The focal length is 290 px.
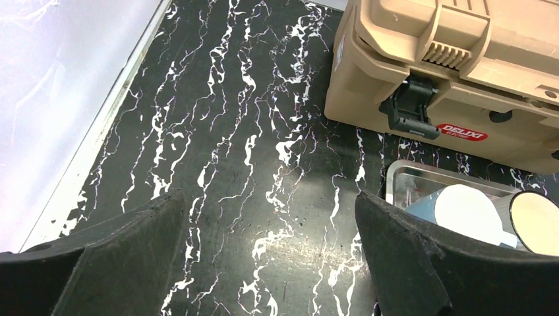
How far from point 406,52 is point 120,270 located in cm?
31.0

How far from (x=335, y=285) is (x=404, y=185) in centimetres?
19.0

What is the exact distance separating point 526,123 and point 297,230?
33.0cm

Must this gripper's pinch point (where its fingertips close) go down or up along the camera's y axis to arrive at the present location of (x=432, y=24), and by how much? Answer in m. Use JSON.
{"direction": "up", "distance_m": 0.150}

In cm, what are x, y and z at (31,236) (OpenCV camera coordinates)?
(-29.7, 9.2, 34.4)

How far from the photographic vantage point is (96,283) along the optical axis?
0.069 m

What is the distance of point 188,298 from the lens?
344mm

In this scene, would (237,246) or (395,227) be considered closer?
(395,227)

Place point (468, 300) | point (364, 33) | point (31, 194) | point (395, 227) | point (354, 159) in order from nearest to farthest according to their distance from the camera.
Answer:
point (468, 300), point (395, 227), point (364, 33), point (31, 194), point (354, 159)

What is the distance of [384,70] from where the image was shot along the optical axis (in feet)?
1.000

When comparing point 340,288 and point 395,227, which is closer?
point 395,227

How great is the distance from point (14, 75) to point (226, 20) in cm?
34.1

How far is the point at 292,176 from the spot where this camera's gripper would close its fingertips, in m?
0.278

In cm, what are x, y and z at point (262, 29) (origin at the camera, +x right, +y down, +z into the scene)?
(-2.3, -24.8, 53.2)

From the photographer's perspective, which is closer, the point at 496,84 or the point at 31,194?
the point at 496,84

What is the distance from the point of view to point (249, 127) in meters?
0.446

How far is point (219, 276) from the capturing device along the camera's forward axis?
0.358 m

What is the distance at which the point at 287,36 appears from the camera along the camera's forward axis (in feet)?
1.750

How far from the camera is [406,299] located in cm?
9.8

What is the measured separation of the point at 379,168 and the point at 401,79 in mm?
177

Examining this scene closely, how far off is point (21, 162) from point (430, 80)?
1.581ft

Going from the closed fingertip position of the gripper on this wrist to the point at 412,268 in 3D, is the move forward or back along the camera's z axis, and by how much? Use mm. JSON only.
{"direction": "back", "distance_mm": 55}

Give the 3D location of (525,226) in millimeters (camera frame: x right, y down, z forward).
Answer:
(303, 79, 340)

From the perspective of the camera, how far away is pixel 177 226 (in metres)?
0.135

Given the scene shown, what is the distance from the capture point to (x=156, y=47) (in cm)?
48.0

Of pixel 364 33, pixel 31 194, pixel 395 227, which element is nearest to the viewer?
pixel 395 227

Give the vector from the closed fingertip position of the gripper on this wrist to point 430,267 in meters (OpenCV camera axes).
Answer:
(0.049, 0.014, -0.065)
